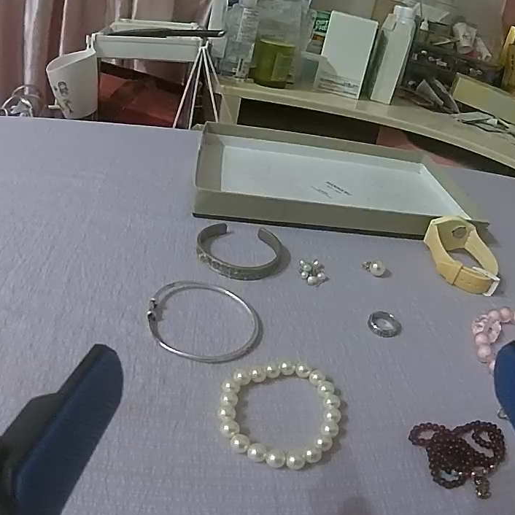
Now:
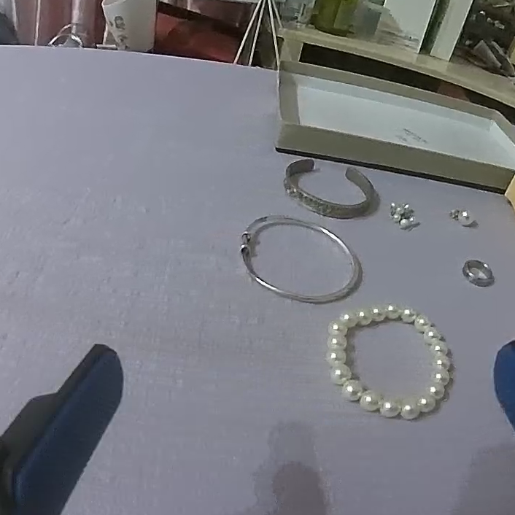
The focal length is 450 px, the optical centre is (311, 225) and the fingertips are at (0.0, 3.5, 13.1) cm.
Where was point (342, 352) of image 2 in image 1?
[232, 408]
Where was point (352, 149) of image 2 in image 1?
[265, 209]
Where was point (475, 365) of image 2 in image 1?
[370, 416]
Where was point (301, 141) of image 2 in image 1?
[216, 206]
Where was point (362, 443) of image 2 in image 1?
[250, 491]
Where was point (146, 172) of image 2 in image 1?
[69, 243]
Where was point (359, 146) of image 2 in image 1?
[273, 207]
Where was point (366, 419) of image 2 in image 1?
[255, 470]
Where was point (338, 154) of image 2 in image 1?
[252, 215]
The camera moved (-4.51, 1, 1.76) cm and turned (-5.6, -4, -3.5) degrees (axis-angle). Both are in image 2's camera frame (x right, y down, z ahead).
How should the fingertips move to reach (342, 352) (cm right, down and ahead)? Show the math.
Same point in image 1: (232, 408)
Lens distortion: too large to triangulate
Depth ≈ 20.9 cm
Right of the camera = (x − centre x) × depth / focal length = (342 − 311) × 20.9 / 450 = 1.4 cm
Down from the camera = (y − centre y) × depth / focal length = (352 − 225) × 20.9 / 450 = 5.9 cm
Offset = (right, down, depth) − fingertips = (1.4, 5.9, 20.9) − (0.0, 3.5, 13.1) = (1.4, 2.4, 7.8) cm
Would the fingertips close on that exact spot? no
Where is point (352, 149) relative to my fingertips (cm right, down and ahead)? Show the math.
Same point in image 1: (265, 209)
Lens distortion: small
With the camera's turn undone = (265, 209) rotated by (5.6, 4, 3.5) degrees = (299, 163)
Disparity in x = 299 − 352 = -53 px
Pixels from centre = 299 − 311 = -12 px
Depth = (focal length × move right − pixels from centre × move ahead) / disparity = (450 × (-4.51) − (-12) × 1.76) / (-53) = (-2029.5 − (-21.12)) / (-53) = -2008.38 / (-53) = 37.9 cm
Right of the camera = (x − centre x) × depth / focal length = (352 − 311) × 37.9 / 450 = 3.5 cm
Down from the camera = (y − centre y) × depth / focal length = (149 − 225) × 37.9 / 450 = -6.4 cm
Offset = (right, down, depth) − fingertips = (3.5, -6.4, 37.9) − (0.0, 3.5, 13.1) = (3.5, -9.9, 24.8) cm
Would the fingertips close on that exact spot? no
